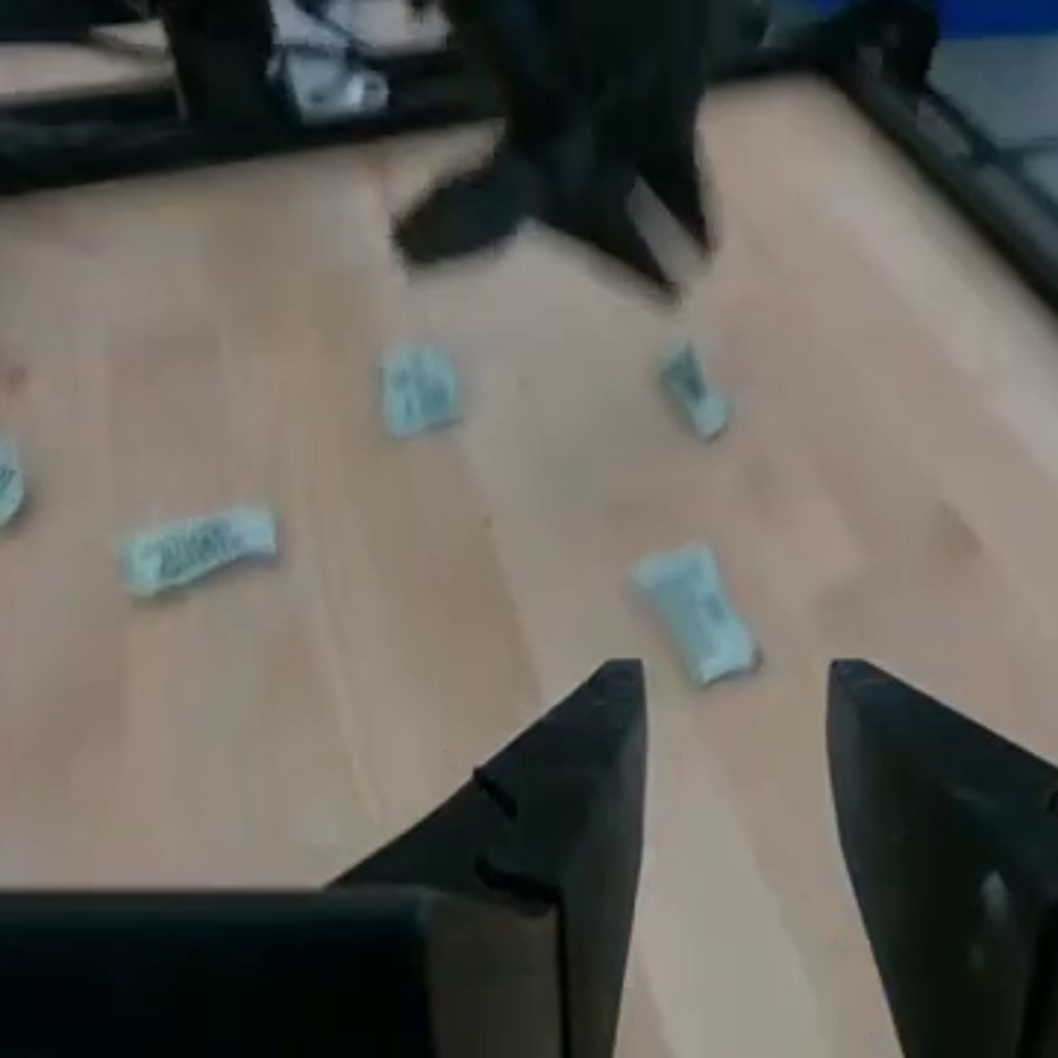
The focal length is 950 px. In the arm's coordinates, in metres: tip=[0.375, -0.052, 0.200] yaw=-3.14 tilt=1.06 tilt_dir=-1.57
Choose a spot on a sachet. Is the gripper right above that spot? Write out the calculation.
Sachet: at (695, 615)
Spot straight below the gripper: below the image
Error right in the image ≈ 0.011 m
Error up in the image ≈ 0.151 m
Image right, in the arm's axes = (cos(yaw), sin(yaw)) = (cos(-3.14), sin(-3.14)) = (-1.000, -0.002)
Image up, in the arm's axes = (-sin(yaw), cos(yaw)) = (0.002, -1.000)
Move = error right × image right + error up × image up = 0.011 × (-1.000, -0.002) + 0.151 × (0.002, -1.000) = (-0.011, -0.151) m
New position = tip + move = (0.375, -0.052) + (-0.011, -0.151) = (0.364, -0.203) m
Length of the move = √((-0.011)² + (-0.151)²) = 0.151 m
Lined up (within 0.02 m)? 0.151 ≥ 0.02, so no
